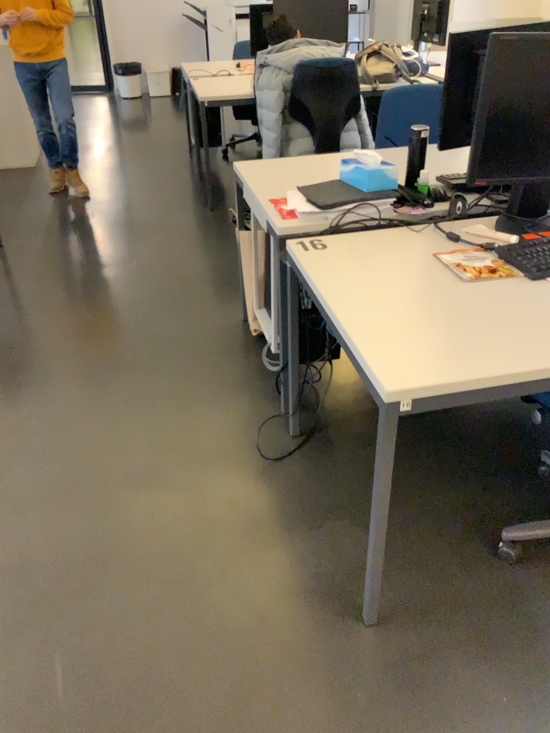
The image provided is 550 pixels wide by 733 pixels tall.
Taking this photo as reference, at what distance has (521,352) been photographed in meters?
1.27

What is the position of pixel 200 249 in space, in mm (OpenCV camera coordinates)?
(-439, -656, 3682)

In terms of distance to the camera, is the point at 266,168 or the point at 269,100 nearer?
the point at 266,168

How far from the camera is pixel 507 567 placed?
1.69 metres

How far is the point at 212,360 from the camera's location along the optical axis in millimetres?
2635

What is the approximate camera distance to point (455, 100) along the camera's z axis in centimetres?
210

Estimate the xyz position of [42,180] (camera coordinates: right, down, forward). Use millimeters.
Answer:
(-1869, -1443, 4977)

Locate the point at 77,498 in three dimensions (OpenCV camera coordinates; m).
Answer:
(-0.62, 0.44, 1.96)

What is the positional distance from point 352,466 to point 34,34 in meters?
3.76

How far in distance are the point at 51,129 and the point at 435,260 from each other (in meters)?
3.63

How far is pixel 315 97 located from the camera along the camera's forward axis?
11.8 feet

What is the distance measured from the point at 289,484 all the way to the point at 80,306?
1.66m

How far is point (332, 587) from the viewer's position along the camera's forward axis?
65.0 inches

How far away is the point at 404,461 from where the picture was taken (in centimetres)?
208

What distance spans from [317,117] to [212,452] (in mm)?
2338

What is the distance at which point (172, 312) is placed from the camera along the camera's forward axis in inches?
119

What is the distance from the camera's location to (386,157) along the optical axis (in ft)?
7.39

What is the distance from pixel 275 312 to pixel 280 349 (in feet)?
0.44

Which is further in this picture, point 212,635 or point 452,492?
point 452,492

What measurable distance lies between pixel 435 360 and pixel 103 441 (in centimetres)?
137

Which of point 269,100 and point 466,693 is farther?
point 269,100

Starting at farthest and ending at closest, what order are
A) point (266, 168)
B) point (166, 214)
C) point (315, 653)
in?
1. point (166, 214)
2. point (266, 168)
3. point (315, 653)

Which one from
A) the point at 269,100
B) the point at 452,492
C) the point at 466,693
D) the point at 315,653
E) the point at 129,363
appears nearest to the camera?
the point at 466,693
